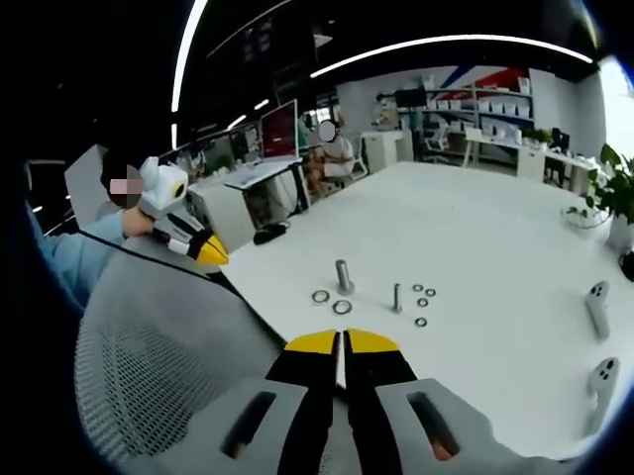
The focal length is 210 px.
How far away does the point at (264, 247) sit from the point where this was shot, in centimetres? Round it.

I'd estimate 60 cm.

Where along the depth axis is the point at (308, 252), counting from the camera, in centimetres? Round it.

Depth: 53 cm.

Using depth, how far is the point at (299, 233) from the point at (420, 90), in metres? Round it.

Looks like 3.92 m.

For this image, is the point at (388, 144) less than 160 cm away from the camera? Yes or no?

No.

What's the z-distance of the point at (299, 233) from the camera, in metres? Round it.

The point at (299, 233) sits about 0.64 m away.

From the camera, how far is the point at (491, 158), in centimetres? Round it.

Around 348 cm.

